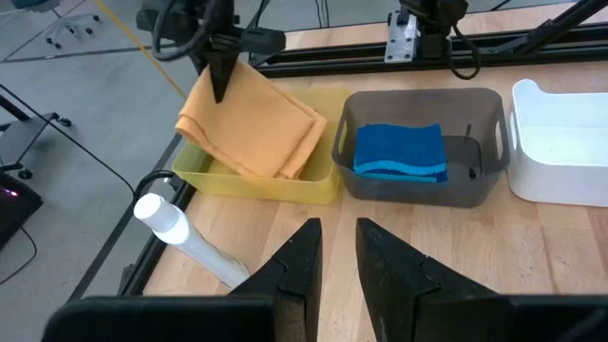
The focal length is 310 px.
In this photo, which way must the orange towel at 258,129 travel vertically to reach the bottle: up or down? Down
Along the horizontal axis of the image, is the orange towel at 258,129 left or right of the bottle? Right
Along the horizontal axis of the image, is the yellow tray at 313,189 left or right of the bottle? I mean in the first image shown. Right
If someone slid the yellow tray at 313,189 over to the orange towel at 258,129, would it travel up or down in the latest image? Up
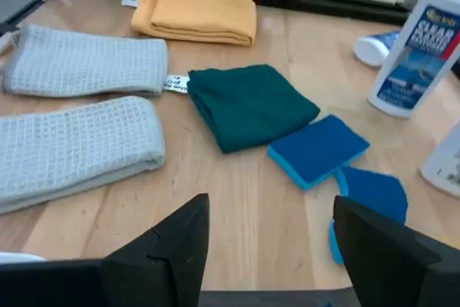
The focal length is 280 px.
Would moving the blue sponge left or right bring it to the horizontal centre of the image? Left
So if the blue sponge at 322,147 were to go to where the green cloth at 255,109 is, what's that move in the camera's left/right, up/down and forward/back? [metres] 0.074 m to the left, then 0.046 m up, then 0.017 m forward
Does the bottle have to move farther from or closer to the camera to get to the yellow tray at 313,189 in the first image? Farther
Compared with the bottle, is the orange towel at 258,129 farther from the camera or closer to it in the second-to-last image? Farther
